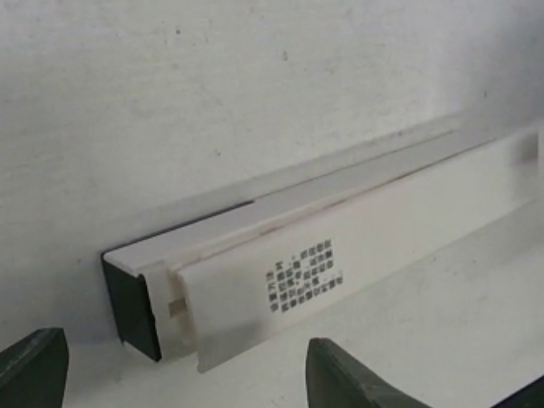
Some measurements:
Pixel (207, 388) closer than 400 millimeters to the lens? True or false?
true
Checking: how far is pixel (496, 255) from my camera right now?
around 282 millimeters
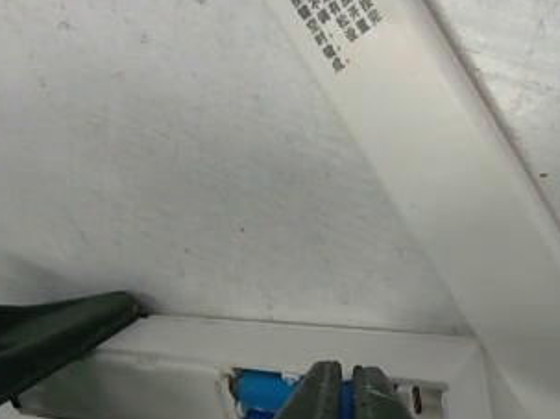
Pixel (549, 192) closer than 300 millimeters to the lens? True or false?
true
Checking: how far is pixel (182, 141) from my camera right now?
around 185 millimeters
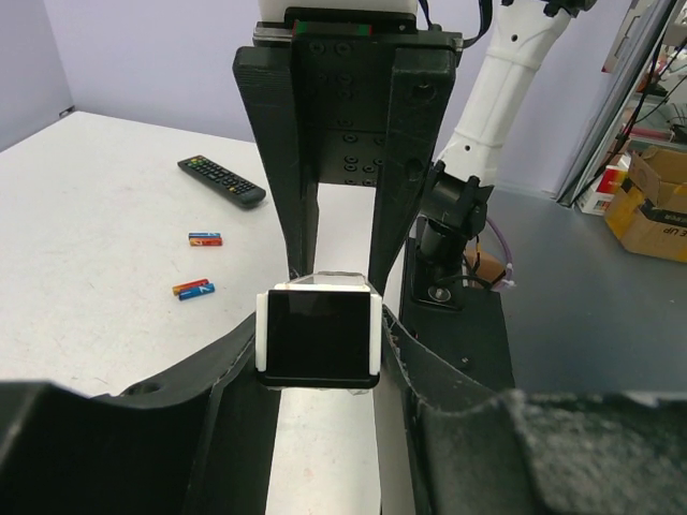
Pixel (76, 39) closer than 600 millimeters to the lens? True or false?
false
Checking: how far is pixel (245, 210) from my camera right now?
around 660 millimeters
